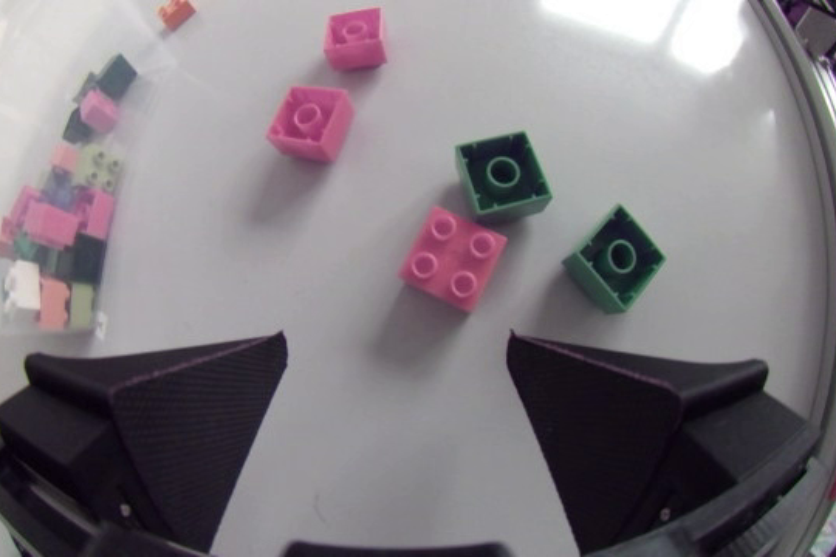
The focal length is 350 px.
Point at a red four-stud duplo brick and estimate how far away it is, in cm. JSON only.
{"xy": [455, 259], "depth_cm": 12.9}
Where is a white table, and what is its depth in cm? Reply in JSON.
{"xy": [380, 449], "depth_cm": 13.6}
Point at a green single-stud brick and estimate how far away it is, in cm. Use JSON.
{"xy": [503, 172], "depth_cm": 13.8}
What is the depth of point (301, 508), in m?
0.133
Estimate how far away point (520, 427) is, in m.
0.129
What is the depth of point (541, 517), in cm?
11.6
